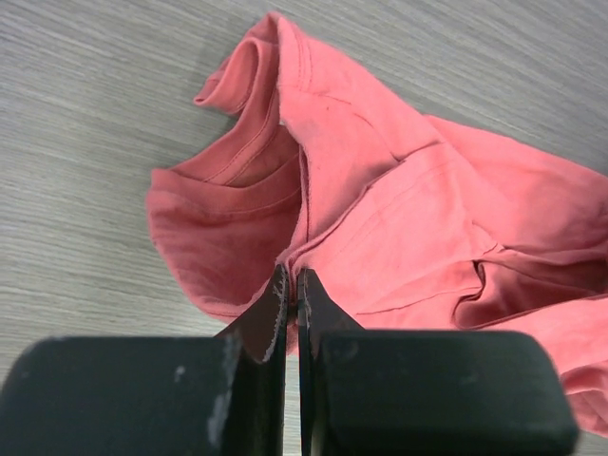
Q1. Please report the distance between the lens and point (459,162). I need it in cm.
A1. 27.1 centimeters

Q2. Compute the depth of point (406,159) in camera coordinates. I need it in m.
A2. 0.240 meters

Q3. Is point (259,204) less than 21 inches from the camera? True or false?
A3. true

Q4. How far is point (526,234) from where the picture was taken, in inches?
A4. 12.2 inches

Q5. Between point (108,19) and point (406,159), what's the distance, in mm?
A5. 197 millimeters

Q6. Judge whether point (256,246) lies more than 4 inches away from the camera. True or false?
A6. true

